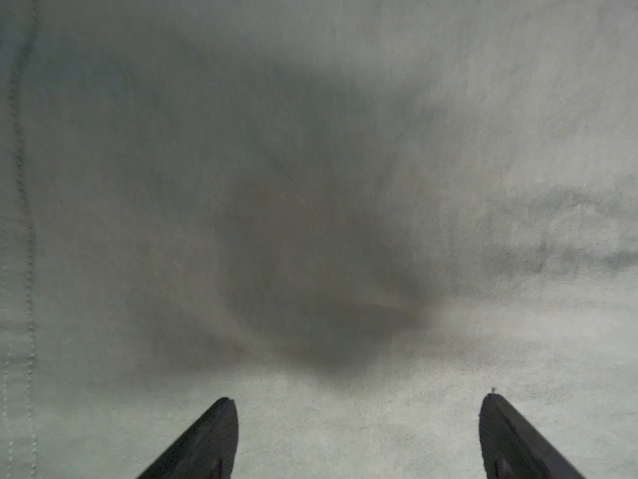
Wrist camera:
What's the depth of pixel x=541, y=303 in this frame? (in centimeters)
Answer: Approximately 11.6cm.
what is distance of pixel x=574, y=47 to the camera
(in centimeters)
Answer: It's about 10.8cm away.
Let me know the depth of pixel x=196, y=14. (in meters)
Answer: Somewhere near 0.111m.
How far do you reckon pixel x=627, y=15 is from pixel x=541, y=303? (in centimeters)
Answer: Roughly 11.0cm.
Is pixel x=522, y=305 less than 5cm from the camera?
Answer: No.
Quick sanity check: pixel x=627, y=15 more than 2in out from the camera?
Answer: Yes.
